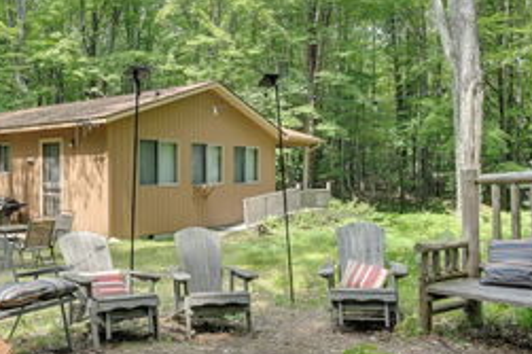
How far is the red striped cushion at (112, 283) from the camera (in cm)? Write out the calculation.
Opposite edges: (90, 285), (128, 282)
True span ≈ 35.4 cm
Span in pixels = sqrt((128 - 90)^2 + (285 - 282)^2) = 38 px
Focal length ≈ 540 px
Depth = focal length * true span / span in pixels = 540 * 35.4 / 38 = 503.1 cm
